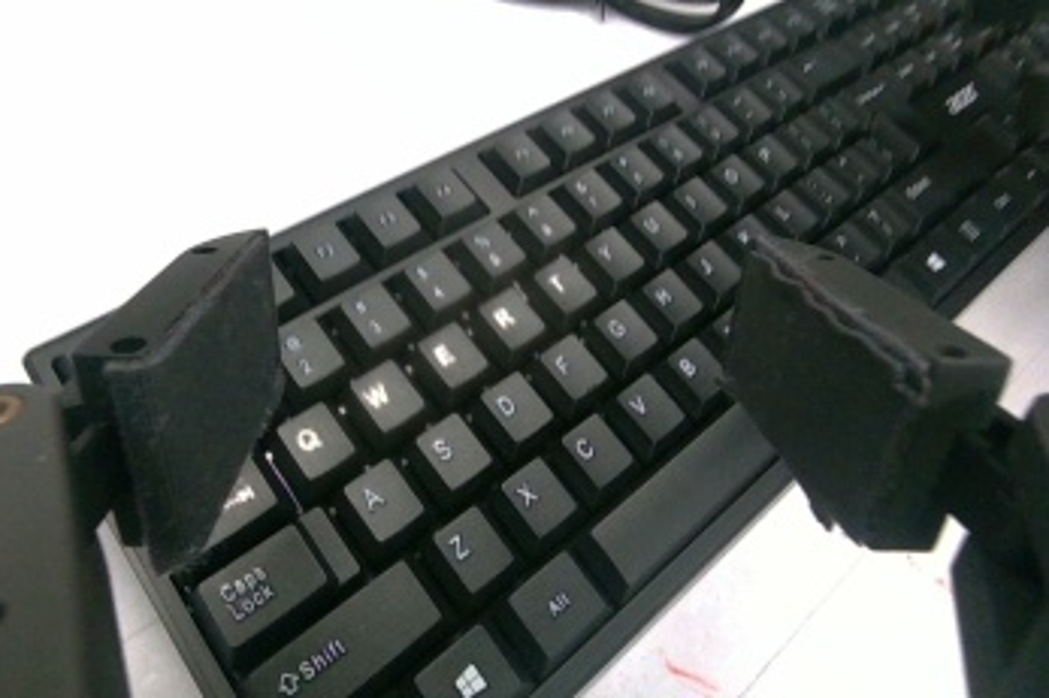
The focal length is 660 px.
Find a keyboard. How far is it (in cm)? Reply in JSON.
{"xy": [509, 466], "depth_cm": 15.1}
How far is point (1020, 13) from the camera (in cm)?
21.8
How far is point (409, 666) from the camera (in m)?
0.13
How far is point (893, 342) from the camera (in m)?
0.07
